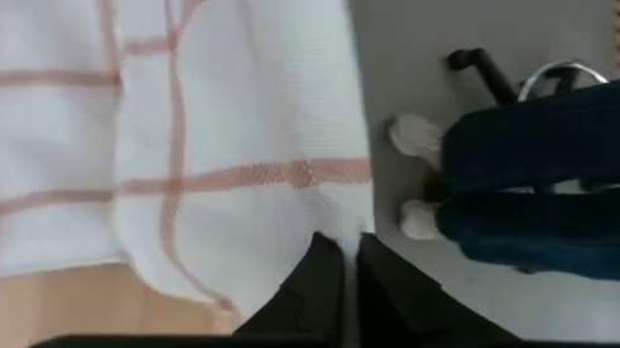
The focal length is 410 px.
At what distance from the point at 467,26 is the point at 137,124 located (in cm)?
129.6

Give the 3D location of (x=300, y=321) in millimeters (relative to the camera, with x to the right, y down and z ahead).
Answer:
(-1, 22, 61)

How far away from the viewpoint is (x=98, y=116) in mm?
198

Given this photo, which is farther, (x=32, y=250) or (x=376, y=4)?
(x=376, y=4)

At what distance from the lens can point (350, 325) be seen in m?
0.092

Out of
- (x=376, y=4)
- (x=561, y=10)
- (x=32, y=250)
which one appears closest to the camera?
(x=32, y=250)

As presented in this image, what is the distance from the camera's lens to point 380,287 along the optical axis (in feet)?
0.242

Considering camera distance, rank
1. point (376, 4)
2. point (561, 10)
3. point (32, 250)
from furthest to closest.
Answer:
point (561, 10), point (376, 4), point (32, 250)

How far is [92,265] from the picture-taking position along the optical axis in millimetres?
189

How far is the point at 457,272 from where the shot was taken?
113.8 cm

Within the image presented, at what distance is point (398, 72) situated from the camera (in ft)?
3.831

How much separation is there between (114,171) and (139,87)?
4.2 cm

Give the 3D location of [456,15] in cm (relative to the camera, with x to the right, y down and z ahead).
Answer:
(43.9, -47.6, 126.5)

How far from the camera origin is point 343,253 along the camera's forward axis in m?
0.093

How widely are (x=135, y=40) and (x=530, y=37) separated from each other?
1.481m

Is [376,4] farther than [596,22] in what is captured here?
No

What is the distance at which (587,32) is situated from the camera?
4.923 feet

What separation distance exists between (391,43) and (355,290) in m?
1.160

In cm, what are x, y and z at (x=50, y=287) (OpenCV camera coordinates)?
(-11.8, 5.2, 18.2)

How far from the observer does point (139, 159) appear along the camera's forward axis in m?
0.190

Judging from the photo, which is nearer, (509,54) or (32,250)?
(32,250)

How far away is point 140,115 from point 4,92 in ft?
0.202

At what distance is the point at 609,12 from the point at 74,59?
6.276 feet
